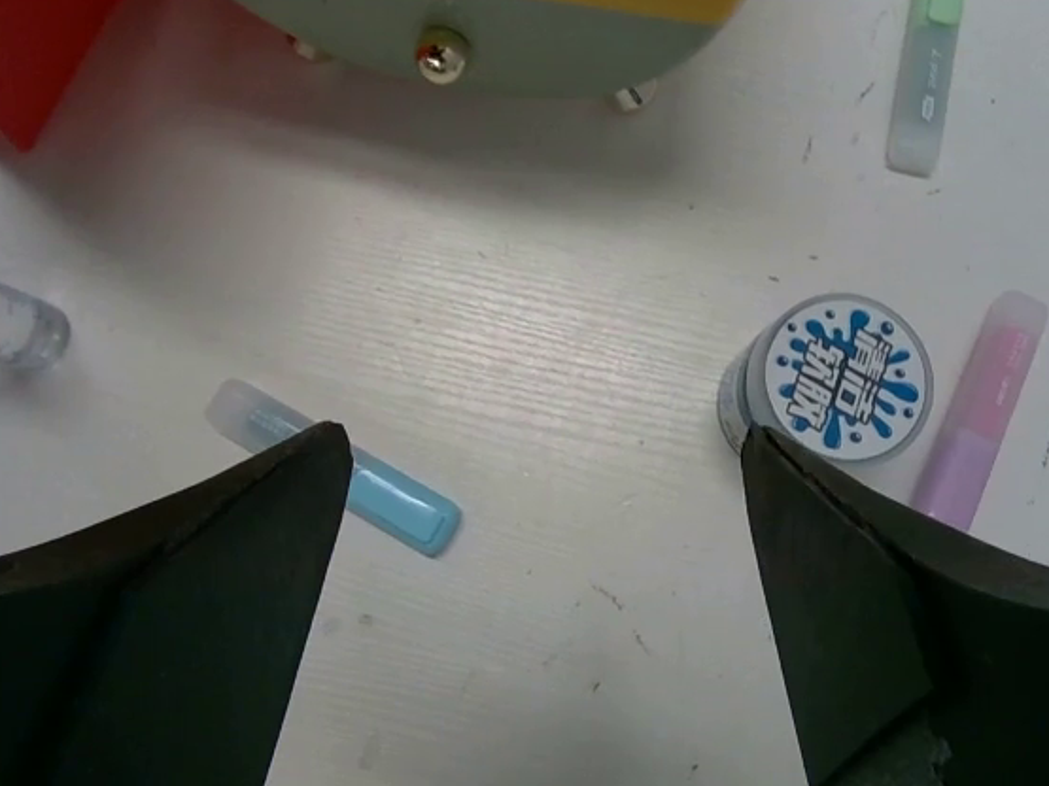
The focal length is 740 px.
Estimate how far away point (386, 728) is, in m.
0.30
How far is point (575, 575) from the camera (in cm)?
31.7
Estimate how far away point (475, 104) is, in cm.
36.2
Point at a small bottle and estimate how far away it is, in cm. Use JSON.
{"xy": [19, 331], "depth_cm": 30.9}
